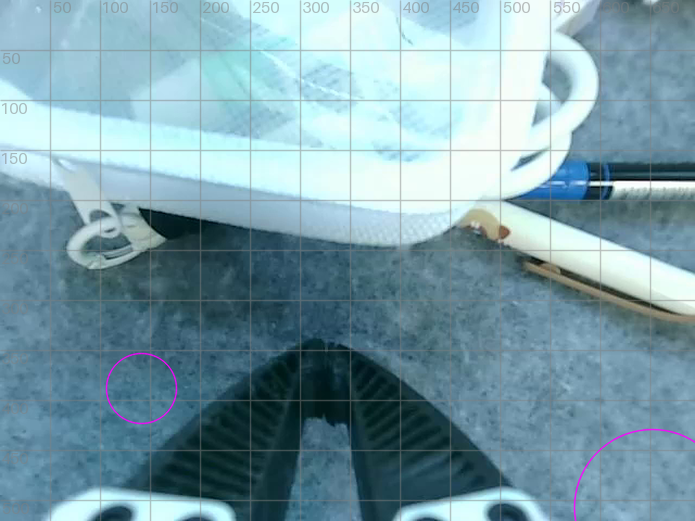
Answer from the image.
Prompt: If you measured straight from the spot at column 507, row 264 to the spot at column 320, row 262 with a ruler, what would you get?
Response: approx 5.2 cm

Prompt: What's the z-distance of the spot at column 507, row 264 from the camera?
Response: It's roughly 13.4 cm from the lens.

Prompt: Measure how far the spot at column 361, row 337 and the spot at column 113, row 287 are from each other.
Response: I'd say 7.3 cm.

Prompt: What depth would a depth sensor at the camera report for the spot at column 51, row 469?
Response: Depth: 13.6 cm.

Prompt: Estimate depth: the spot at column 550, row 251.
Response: Maybe 12.5 cm.

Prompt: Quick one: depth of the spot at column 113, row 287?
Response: I'd say 14.2 cm.

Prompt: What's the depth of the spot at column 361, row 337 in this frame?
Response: About 13.4 cm from the camera.

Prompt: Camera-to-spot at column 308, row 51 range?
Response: The camera is 13.0 cm from the spot at column 308, row 51.

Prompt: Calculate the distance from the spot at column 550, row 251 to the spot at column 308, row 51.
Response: 8.2 cm

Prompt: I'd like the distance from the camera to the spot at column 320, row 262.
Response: The camera is 13.8 cm from the spot at column 320, row 262.

